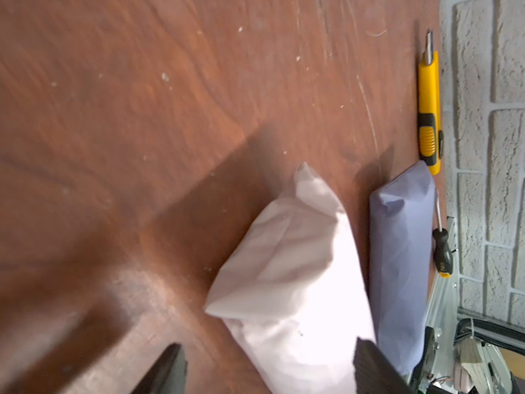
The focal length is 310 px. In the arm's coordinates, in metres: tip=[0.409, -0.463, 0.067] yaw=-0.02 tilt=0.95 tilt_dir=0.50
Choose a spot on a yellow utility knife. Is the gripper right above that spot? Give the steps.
Yellow utility knife: at (429, 65)
Going straight down, the gripper lands at: (247, 338)
Error right in the image: about 0.273 m
Error up in the image: about 0.145 m
Image right, in the arm's axes = (cos(yaw), sin(yaw)) = (cos(-0.02), sin(-0.02)) = (1.000, -0.020)
Image up, in the arm's axes = (-sin(yaw), cos(yaw)) = (0.020, 1.000)
Move = error right * image right + error up * image up = 0.273 * (1.000, -0.020) + 0.145 * (0.020, 1.000) = (0.276, 0.140) m
Target = tip + move = (0.409, -0.463) + (0.276, 0.140) = (0.685, -0.323) m
Length of the move = sqrt(0.276^2 + 0.140^2) = 0.309 m
Lined up (within 0.02 m)? 0.309 >= 0.02, so no
